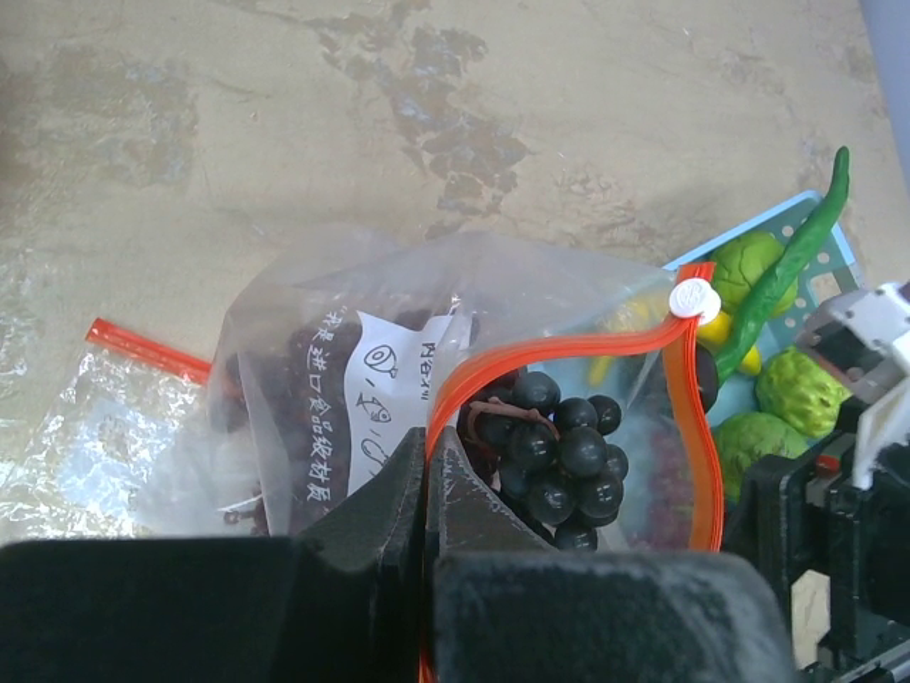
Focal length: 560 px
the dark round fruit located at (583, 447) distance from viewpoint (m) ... 0.20
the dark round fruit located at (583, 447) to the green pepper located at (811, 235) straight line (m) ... 0.30
